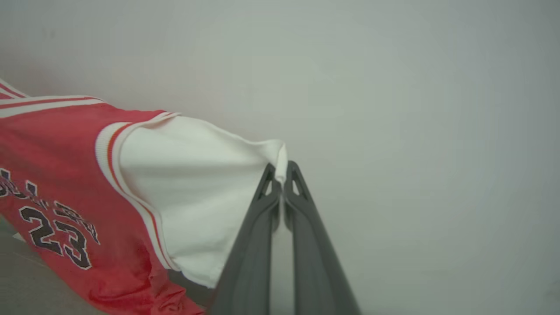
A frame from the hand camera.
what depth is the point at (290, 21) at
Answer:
17.9 centimeters.
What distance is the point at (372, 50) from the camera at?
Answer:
18.4 centimeters.
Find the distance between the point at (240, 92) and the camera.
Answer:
21.1 centimeters.
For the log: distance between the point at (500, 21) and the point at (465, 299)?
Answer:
41.0 centimeters.
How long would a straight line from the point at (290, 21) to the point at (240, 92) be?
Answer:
7.7 centimeters.
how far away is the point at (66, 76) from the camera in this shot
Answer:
22.2 centimeters.
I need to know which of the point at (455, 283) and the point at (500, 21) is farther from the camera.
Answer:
The point at (455, 283).
